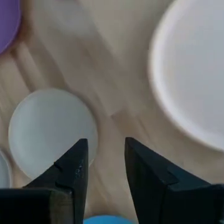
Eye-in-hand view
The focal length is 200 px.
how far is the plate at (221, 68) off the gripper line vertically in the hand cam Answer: Up: 2.4 centimetres
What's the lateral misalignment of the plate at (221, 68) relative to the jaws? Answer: Right: 13.7 centimetres
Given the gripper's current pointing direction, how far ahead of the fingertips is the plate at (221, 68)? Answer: 12.9 centimetres
